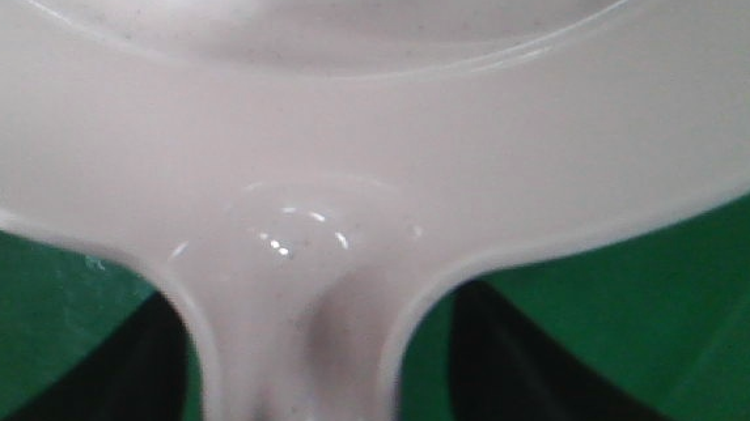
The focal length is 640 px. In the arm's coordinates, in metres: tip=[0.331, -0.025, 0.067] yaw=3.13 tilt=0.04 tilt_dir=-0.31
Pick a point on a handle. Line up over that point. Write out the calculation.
Handle: pixel (296, 405)
Going straight down, the gripper lands at: (321, 330)
Gap right in the picture ≈ -0.003 m
Gap up in the picture ≈ 0.004 m
Picture right, in the arm's axes = (cos(yaw), sin(yaw)) = (cos(3.13), sin(3.13)) = (-1.000, 0.012)
Picture up, in the arm's axes = (-sin(yaw), cos(yaw)) = (-0.012, -1.000)
Move = gap right × picture right + gap up × picture up = -0.003 × (-1.000, 0.012) + 0.004 × (-0.012, -1.000) = (0.003, -0.004) m
Goal = tip + move = (0.331, -0.025) + (0.003, -0.004) = (0.334, -0.029) m
Length of the move = √(0.003² + (-0.004)²) = 0.005 m
Already lined up (within 0.02 m)? 0.005 < 0.02, so yes
